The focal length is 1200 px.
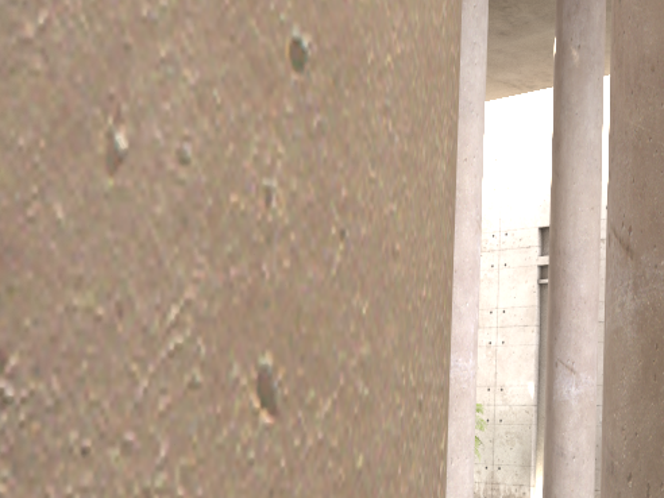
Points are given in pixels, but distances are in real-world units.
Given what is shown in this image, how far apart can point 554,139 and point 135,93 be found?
18416 mm

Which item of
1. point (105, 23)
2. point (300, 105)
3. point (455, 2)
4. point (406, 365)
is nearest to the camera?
point (105, 23)

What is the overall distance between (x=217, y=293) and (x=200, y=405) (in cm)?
8

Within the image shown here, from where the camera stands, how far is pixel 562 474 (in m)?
17.8

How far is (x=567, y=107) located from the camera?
18.7 meters

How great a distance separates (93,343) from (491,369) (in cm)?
3172

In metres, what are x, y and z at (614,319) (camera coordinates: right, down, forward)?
(1.67, 0.41, 6.95)

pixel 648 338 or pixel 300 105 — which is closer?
pixel 300 105

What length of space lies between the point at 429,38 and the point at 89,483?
0.50 metres

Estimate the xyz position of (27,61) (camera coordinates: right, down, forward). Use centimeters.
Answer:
(-21, -13, 85)

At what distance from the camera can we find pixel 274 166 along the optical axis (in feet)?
3.00

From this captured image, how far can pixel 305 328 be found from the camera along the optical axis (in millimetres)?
916

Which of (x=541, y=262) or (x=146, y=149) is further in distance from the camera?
(x=541, y=262)

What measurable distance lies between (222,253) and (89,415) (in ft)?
0.49

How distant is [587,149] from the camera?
60.8 ft

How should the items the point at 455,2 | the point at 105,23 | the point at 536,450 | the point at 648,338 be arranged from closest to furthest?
1. the point at 105,23
2. the point at 455,2
3. the point at 648,338
4. the point at 536,450

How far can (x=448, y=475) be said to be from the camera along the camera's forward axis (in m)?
15.1

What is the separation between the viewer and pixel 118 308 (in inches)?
33.2

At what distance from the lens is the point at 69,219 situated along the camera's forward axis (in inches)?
33.2

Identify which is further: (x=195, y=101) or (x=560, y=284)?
(x=560, y=284)

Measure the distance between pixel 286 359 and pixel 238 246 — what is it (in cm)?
9

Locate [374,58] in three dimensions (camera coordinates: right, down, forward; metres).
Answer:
(0.04, -0.15, 1.00)

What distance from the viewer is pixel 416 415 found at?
1.03 m
